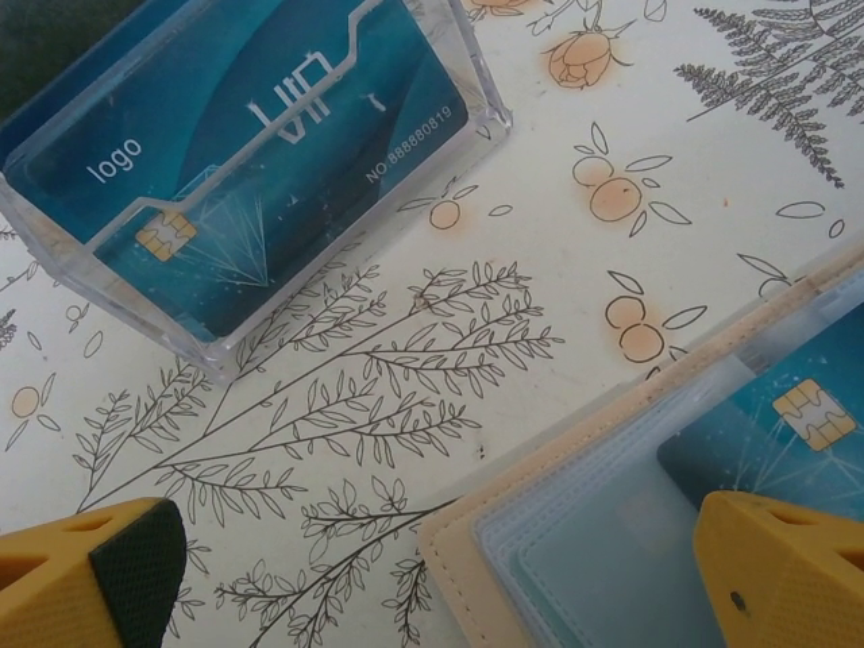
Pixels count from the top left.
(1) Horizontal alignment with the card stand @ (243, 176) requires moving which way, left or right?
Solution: left
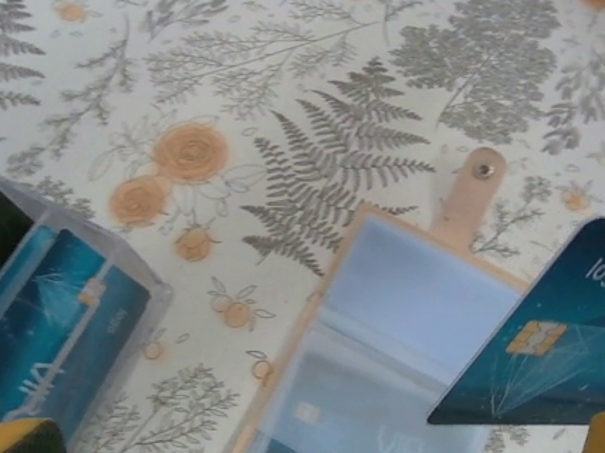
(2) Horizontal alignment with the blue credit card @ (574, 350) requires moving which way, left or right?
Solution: right
